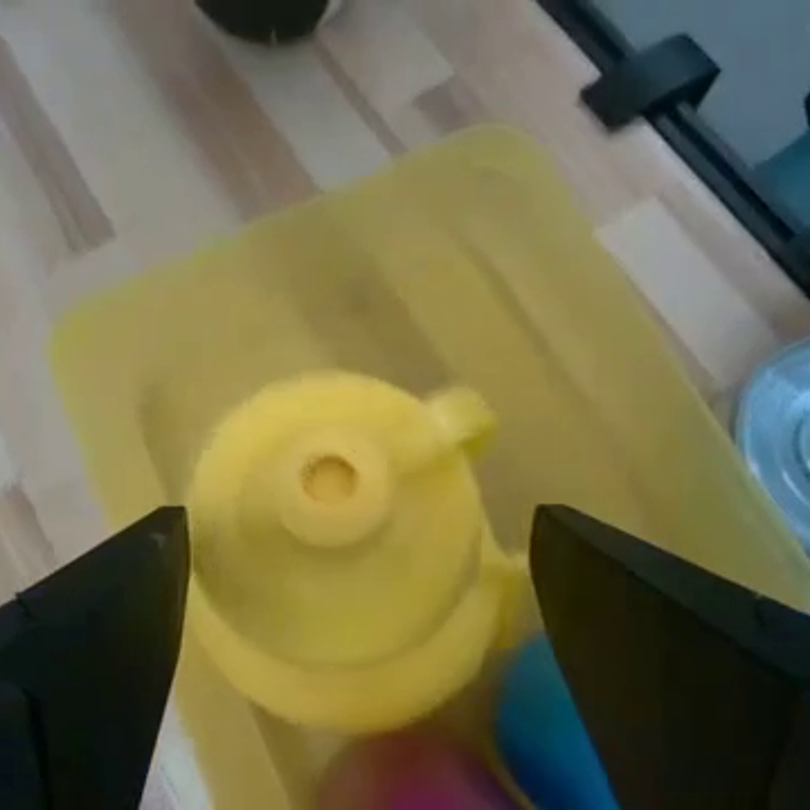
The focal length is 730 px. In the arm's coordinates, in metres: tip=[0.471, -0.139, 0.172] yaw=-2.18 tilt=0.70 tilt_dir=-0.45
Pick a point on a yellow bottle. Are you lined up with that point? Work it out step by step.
Yellow bottle: pixel (336, 541)
Going straight down, the gripper lands at: (373, 538)
Gap right in the picture: about -0.005 m
Gap up in the picture: about 0.000 m
Picture right, in the arm's axes = (cos(yaw), sin(yaw)) = (cos(-2.18), sin(-2.18)) = (-0.572, -0.820)
Picture up, in the arm's axes = (-sin(yaw), cos(yaw)) = (0.820, -0.572)
Move = gap right * picture right + gap up * picture up = -0.005 * (-0.572, -0.820) + 0.000 * (0.820, -0.572) = (0.003, 0.004) m
Goal = tip + move = (0.471, -0.139) + (0.003, 0.004) = (0.474, -0.135) m
Length of the move = sqrt(0.003^2 + 0.004^2) = 0.005 m
Lined up (within 0.02 m)? 0.005 < 0.02, so yes
